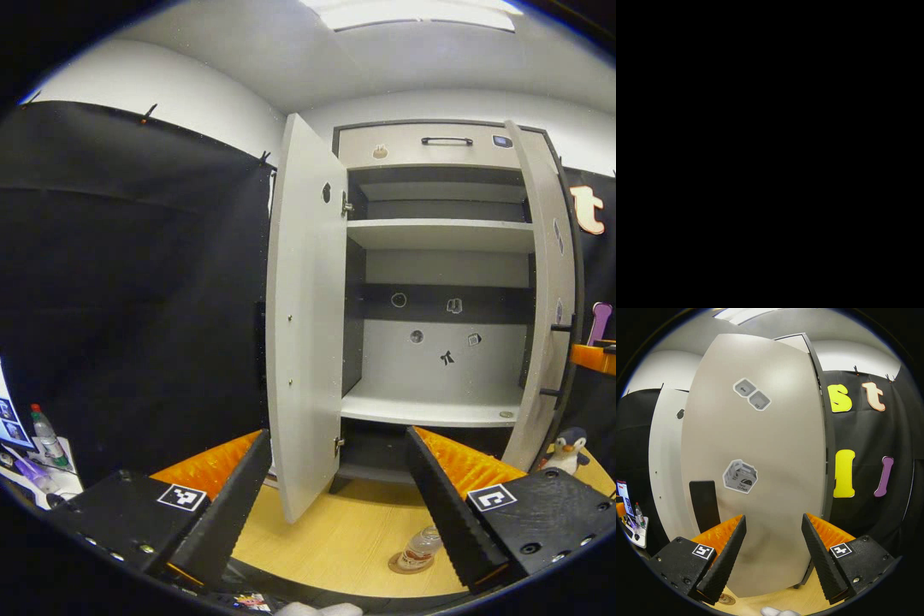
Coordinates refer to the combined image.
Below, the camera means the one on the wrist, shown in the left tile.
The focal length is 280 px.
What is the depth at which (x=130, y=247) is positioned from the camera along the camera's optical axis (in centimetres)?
71.4

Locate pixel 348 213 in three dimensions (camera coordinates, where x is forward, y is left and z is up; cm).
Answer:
(52.8, -7.7, 21.8)

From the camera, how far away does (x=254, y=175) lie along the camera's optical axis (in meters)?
1.069

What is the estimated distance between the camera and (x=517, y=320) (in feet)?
1.912

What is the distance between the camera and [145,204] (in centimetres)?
72.3

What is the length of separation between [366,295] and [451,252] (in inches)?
10.56

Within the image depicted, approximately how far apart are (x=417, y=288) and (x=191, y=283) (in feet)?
2.414

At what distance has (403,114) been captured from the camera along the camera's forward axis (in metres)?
1.183

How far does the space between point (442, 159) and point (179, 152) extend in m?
0.860

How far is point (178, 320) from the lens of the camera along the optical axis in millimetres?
883

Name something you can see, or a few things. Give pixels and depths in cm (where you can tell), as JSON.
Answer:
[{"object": "penguin plush", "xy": [568, 449]}, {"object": "small clear bottle", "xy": [421, 548]}, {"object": "cabinet shelves", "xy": [435, 235], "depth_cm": 51.6}]

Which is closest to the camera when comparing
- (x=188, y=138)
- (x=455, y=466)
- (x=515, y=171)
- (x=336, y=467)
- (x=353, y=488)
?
(x=455, y=466)

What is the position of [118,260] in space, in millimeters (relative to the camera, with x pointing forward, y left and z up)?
(688, 589, 164)

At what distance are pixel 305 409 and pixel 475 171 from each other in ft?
1.955

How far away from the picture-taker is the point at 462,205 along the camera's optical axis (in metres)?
0.619

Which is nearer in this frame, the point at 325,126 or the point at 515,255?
the point at 515,255

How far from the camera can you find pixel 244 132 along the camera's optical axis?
1292 mm
